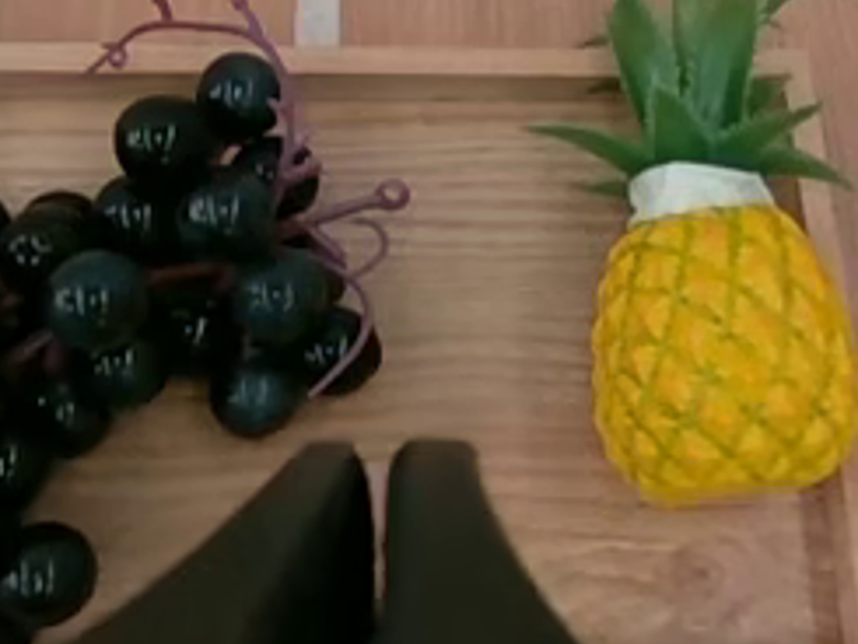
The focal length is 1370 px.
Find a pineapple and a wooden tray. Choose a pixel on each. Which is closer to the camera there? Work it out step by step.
Pineapple: at (726, 386), depth ≈ 27.4 cm
Wooden tray: at (733, 603), depth ≈ 30.8 cm
Depths: 27.4 < 30.8
Answer: pineapple
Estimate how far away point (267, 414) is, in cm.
30.1
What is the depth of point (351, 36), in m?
0.375
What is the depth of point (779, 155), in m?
0.317
